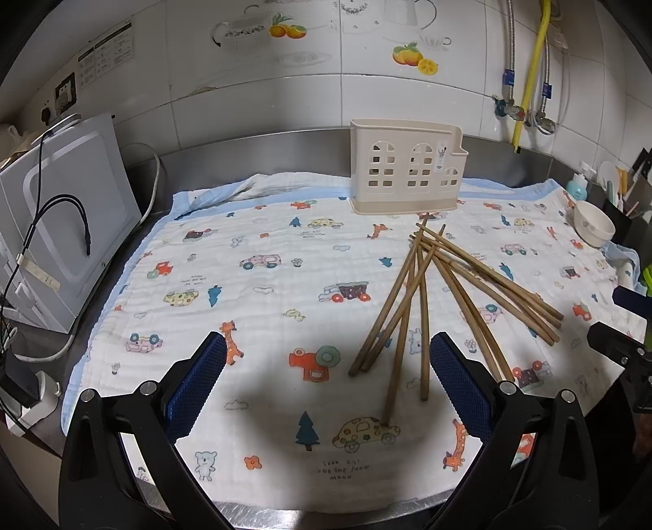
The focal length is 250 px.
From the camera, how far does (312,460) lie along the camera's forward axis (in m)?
0.140

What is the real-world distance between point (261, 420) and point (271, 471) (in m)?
0.043

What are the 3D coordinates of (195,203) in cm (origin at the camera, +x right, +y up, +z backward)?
(-24.6, 11.2, -40.9)

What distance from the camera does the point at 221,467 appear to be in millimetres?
129

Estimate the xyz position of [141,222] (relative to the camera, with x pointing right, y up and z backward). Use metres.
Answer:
(-0.382, 0.084, -0.404)

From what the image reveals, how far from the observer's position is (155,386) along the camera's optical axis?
62 millimetres

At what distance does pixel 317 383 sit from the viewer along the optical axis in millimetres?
190

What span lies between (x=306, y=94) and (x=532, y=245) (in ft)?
1.580

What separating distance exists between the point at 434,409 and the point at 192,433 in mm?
199

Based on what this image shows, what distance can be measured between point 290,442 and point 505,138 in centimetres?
72.4

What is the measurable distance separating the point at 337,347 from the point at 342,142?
0.368 metres

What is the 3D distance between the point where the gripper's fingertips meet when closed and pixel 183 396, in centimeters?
8.2

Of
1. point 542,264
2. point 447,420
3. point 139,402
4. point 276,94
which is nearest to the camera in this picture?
point 139,402

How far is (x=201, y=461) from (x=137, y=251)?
1.153ft

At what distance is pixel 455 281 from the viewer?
267 millimetres

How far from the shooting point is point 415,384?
18.5 centimetres

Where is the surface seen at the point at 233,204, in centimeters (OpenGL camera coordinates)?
(-17.5, 11.1, -43.3)

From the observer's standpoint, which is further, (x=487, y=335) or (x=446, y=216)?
(x=446, y=216)

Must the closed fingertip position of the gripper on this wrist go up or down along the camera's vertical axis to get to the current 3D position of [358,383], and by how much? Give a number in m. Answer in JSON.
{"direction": "down", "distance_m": 0.063}

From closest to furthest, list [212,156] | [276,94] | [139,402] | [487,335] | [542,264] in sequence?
1. [139,402]
2. [487,335]
3. [542,264]
4. [276,94]
5. [212,156]

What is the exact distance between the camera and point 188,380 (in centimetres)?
6.9

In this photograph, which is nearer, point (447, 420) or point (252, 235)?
point (447, 420)

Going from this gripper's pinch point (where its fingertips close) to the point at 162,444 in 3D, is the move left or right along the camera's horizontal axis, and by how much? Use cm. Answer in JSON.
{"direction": "left", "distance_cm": 4.1}

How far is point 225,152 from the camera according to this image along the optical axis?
1.334 feet

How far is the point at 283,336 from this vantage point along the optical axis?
0.226 metres

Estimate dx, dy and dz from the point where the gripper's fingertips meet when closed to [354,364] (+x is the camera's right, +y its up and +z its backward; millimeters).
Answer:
(22, -50, -70)

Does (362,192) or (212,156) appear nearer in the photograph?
(362,192)
